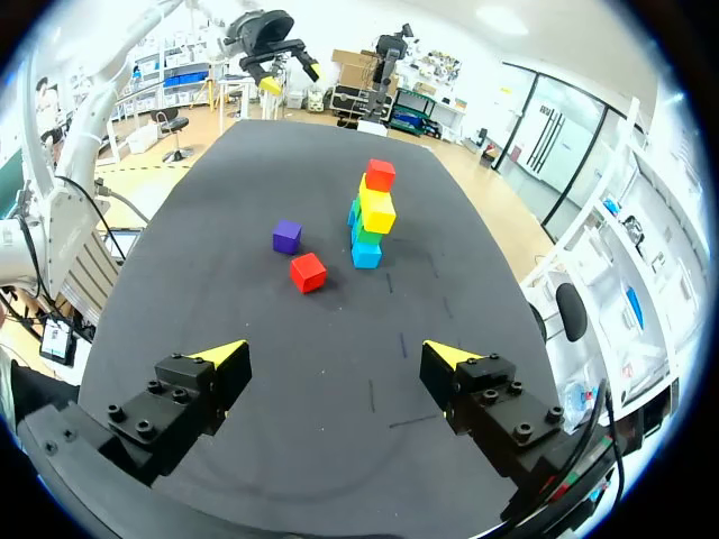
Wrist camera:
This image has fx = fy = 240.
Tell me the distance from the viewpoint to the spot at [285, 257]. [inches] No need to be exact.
The spot at [285, 257] sits about 12 in away.
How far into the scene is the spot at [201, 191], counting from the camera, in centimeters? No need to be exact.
36 cm.
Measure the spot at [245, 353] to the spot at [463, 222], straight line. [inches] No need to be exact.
About 20 in.
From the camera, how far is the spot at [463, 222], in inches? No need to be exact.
Its depth is about 18 in.
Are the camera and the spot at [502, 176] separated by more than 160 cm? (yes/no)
Yes
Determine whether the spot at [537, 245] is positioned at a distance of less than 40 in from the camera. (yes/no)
No
